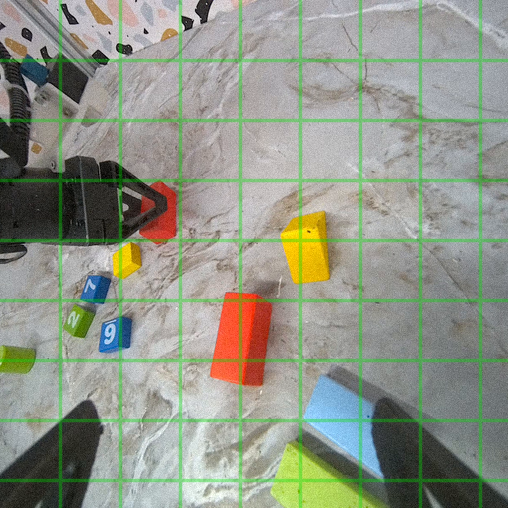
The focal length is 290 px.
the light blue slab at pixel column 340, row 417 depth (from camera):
17.2 cm
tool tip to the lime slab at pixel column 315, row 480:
11.5 cm
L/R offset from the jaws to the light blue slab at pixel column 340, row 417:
right by 6.5 cm
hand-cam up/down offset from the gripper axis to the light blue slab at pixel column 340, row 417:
down by 7.3 cm
